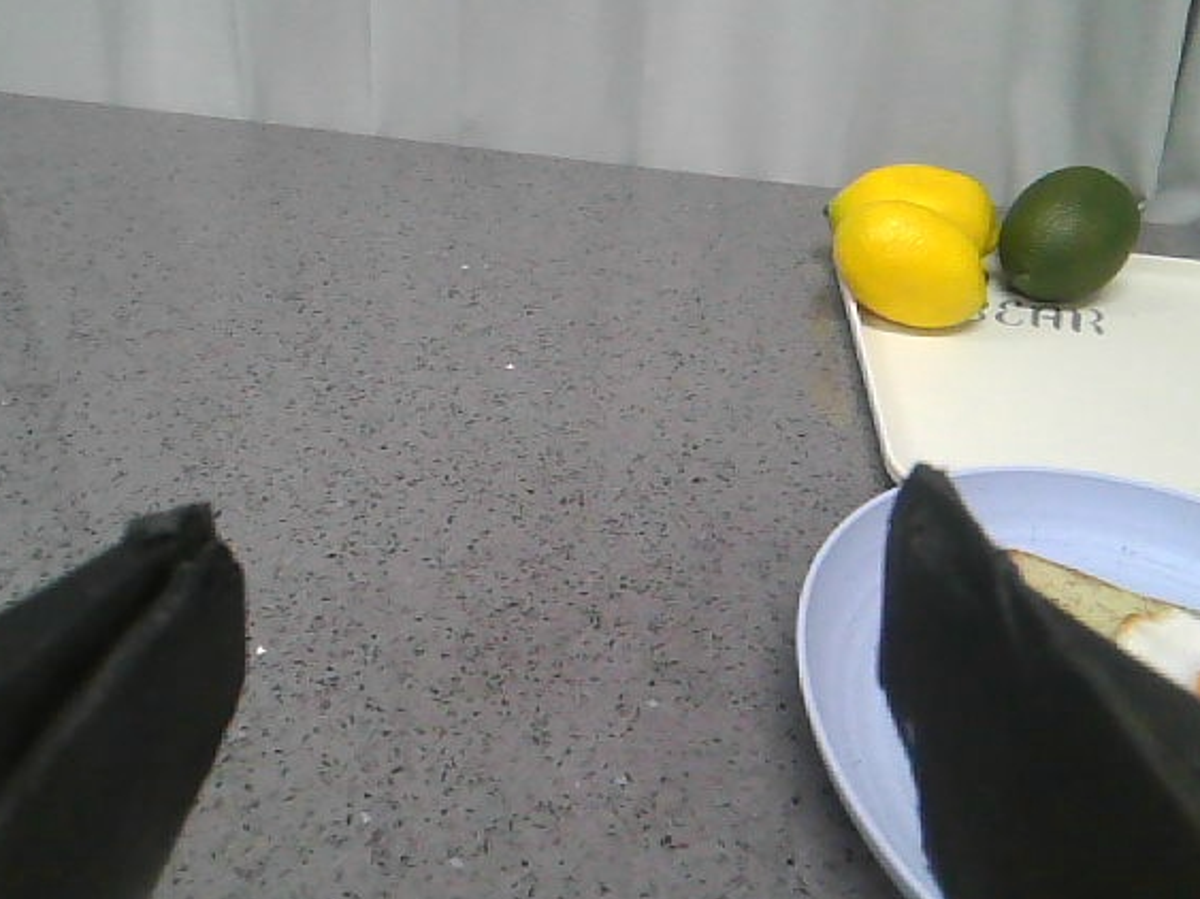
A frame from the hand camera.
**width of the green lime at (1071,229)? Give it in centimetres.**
6.3 centimetres

